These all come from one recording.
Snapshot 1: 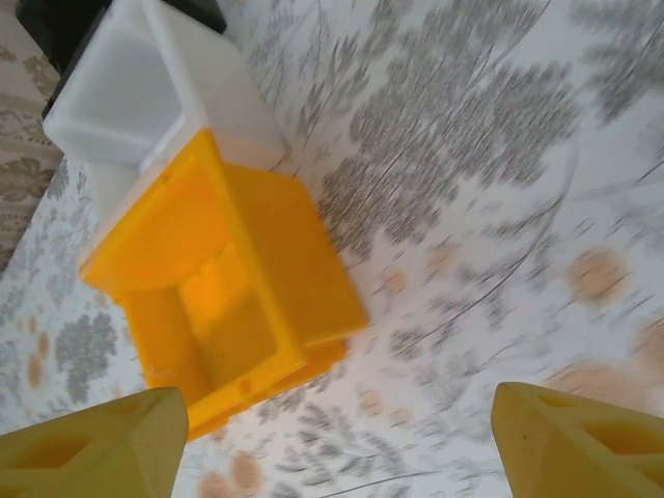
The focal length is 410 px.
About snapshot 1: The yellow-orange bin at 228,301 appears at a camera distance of 0.286 m.
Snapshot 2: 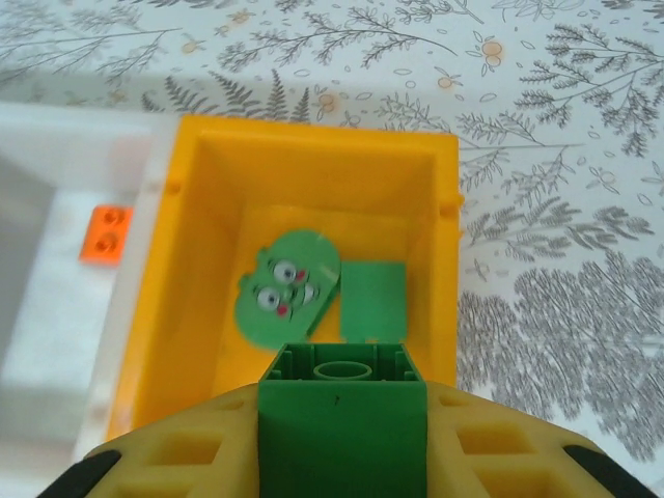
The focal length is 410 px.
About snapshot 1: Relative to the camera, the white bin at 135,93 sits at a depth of 0.291 m.
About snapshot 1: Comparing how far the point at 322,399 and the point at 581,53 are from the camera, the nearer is the point at 581,53.
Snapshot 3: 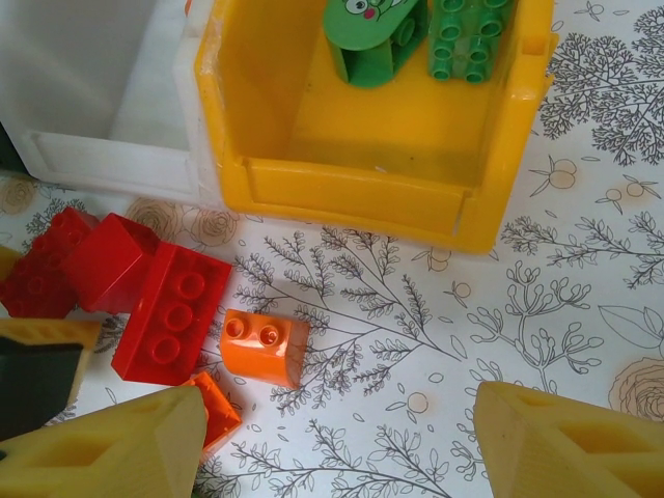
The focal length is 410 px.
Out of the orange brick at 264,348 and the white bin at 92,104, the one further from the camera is the white bin.
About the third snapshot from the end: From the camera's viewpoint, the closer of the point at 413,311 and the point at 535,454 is the point at 535,454.
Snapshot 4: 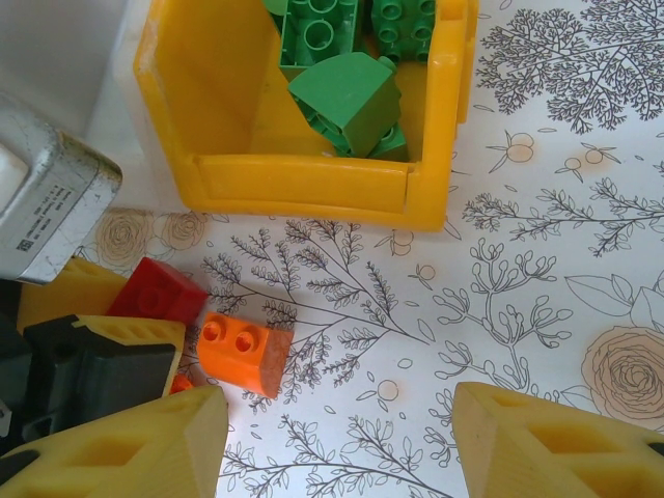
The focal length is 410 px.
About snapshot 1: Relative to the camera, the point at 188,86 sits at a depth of 0.202 m.
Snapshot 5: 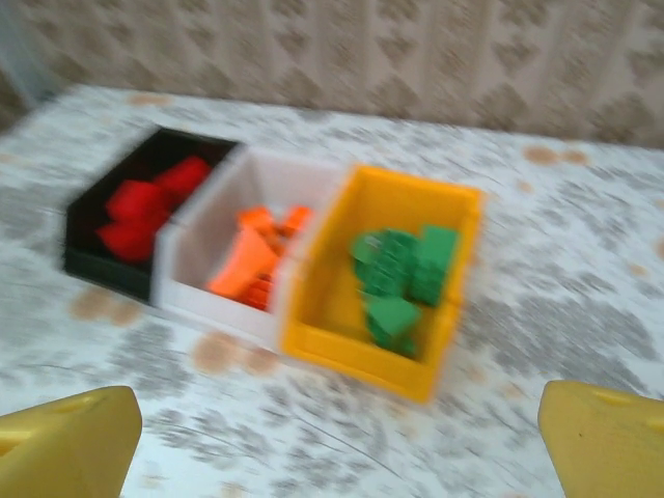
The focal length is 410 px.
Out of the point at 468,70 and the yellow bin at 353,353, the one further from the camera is the point at 468,70.
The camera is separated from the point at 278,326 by 0.312 m.
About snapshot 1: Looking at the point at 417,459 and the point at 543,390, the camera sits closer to the point at 543,390.
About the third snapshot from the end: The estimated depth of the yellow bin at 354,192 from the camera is 0.166 m.
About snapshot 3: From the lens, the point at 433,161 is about 0.202 m away.
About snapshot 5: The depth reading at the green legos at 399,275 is 0.332 m.
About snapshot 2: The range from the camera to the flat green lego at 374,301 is 0.193 m.
